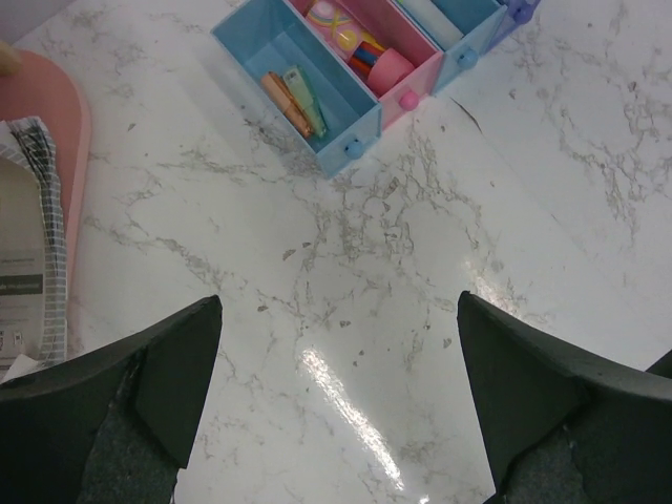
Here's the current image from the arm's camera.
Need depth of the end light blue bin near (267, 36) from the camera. 0.440 meters
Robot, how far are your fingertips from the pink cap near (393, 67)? 0.326 meters
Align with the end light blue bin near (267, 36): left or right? left
